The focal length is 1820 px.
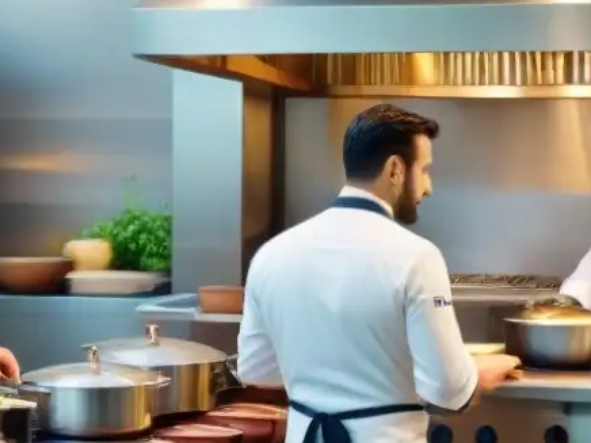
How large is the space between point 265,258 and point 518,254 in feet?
8.87

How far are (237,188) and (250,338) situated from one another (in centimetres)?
175

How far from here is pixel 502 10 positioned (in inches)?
190

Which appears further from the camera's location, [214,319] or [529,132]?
[529,132]

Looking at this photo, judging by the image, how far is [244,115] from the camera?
20.0 ft

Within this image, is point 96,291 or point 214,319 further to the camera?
point 96,291

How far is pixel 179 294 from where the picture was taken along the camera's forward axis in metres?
6.04

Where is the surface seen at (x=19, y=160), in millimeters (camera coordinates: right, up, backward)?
(-1097, 243, -7209)

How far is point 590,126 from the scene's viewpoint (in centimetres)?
674

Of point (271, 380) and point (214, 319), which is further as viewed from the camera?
point (214, 319)

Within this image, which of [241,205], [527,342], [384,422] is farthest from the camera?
[241,205]

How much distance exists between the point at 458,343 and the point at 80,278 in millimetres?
2902

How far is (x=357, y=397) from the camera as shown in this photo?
4.14 m

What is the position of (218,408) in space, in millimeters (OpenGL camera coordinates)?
(-197, -481, -4693)

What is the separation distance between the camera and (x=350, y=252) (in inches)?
161

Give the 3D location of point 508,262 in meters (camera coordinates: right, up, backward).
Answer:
(0.79, -0.15, -6.81)

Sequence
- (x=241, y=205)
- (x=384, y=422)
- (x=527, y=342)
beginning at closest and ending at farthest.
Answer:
(x=384, y=422) < (x=527, y=342) < (x=241, y=205)

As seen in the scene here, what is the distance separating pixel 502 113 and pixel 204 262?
1.39 m

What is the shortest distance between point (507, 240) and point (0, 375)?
299 cm

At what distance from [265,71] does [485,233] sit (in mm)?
1299

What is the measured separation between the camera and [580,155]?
6.76 m

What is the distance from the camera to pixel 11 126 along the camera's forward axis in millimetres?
7220

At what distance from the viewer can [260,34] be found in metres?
4.89
